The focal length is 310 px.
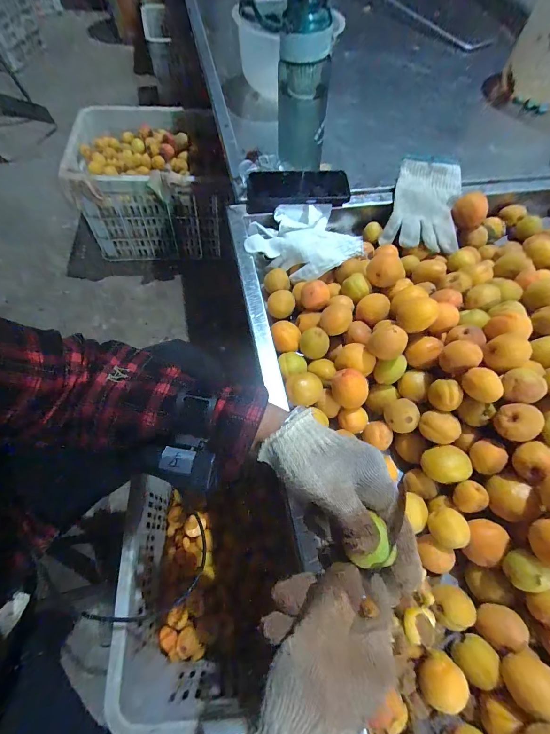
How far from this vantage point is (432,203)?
0.595 metres

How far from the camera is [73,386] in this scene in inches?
10.07

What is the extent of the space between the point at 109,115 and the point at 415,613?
1477 millimetres

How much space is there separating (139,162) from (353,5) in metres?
0.729

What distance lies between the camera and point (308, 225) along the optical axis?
539mm

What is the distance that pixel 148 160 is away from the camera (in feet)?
3.352

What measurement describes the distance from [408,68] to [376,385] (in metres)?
0.905

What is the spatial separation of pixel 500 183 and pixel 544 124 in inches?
19.89

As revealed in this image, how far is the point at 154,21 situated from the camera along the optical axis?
157.5 cm

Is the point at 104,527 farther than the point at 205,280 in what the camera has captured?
No

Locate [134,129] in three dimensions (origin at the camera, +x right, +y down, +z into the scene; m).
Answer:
(-0.494, -0.810, 1.108)

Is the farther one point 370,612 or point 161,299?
point 161,299

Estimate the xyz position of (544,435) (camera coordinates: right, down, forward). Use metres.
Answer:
(0.275, 0.073, 0.338)

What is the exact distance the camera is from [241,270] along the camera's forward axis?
485mm

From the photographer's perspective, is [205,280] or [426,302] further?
[205,280]

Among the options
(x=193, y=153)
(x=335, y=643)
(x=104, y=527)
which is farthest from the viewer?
(x=193, y=153)

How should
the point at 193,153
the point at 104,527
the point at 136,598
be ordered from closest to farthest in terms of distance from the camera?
the point at 136,598, the point at 104,527, the point at 193,153

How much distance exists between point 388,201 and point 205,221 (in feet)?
2.040

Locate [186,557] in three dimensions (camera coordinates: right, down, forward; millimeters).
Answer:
(-184, 394, 597)

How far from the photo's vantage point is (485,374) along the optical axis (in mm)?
350

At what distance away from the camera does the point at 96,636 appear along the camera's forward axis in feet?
1.881

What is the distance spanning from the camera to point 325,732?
6.31 inches

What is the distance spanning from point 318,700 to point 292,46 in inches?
27.77
